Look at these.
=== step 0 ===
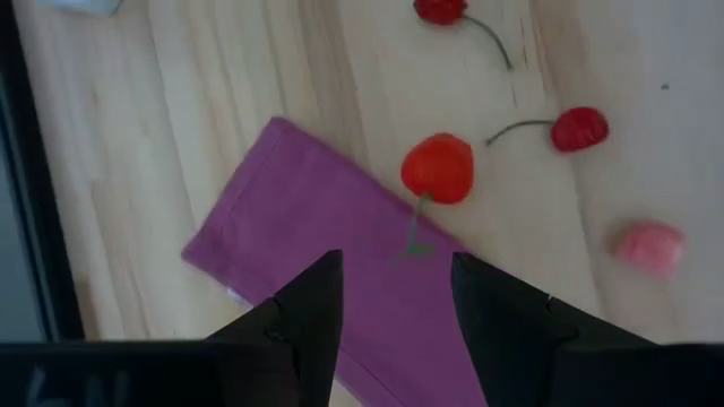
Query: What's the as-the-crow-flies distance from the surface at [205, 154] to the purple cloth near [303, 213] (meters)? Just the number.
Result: 0.094
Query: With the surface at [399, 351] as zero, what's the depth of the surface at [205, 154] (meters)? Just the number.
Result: 0.040
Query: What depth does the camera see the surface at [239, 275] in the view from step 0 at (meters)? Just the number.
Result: 0.247
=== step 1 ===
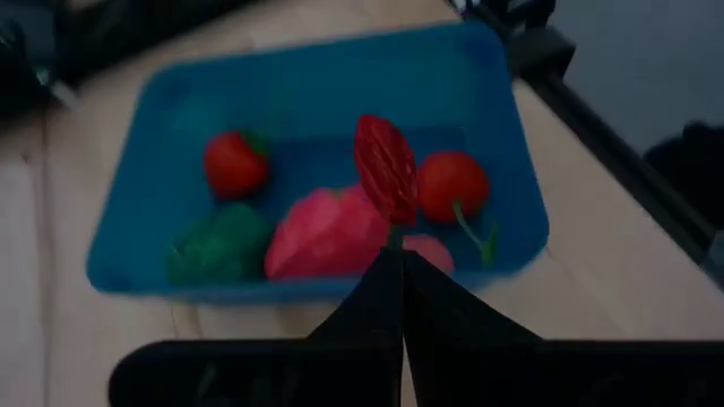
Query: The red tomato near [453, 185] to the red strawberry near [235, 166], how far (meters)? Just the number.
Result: 0.123
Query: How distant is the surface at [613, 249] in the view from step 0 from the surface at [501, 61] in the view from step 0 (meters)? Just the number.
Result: 0.124
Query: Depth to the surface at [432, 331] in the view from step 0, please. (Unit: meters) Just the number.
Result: 0.224
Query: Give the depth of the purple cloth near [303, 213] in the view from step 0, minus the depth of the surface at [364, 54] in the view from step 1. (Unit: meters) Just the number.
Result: 0.038
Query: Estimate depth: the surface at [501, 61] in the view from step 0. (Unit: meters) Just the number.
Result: 0.214
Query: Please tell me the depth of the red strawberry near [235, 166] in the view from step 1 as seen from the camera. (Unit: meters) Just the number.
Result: 0.211
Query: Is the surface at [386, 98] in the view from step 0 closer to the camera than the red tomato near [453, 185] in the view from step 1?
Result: nope
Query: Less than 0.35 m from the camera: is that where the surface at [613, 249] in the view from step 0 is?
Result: yep
